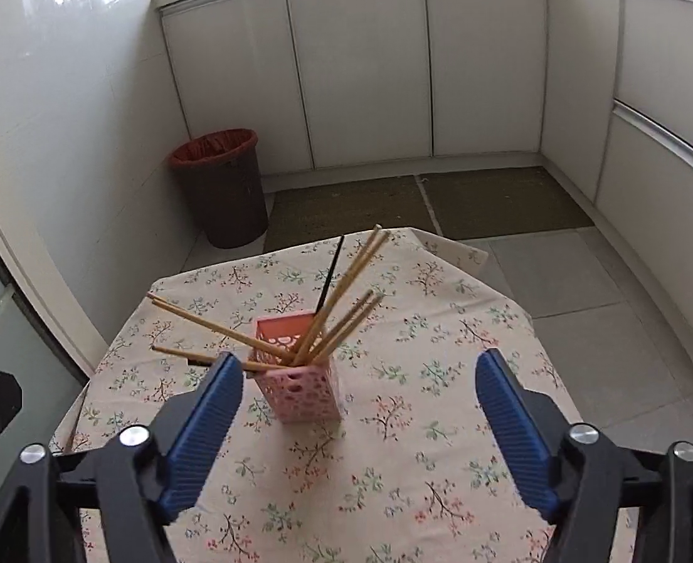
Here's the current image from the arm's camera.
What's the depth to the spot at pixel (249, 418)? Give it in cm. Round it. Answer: 42 cm.
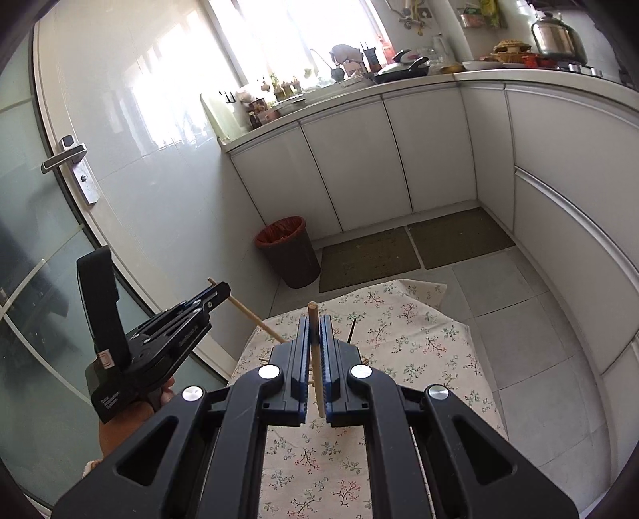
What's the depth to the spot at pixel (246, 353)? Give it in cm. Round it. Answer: 68 cm.
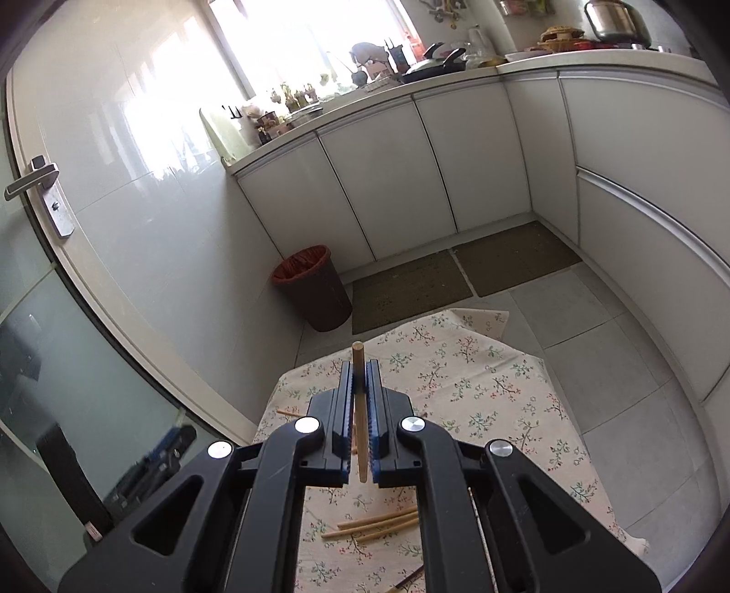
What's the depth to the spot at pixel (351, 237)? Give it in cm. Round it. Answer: 124 cm.
